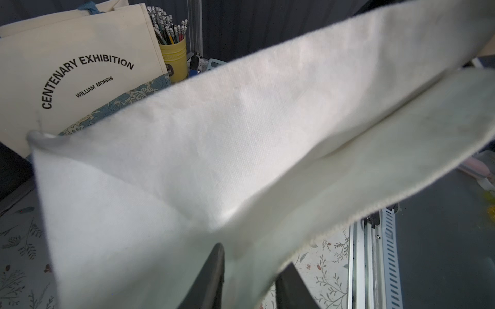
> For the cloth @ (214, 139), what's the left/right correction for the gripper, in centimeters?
left 2.0
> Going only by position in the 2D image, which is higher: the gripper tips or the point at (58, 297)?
the gripper tips
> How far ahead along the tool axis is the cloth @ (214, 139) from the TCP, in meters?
0.032
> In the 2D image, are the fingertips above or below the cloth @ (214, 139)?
below
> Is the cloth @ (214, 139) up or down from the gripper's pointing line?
up
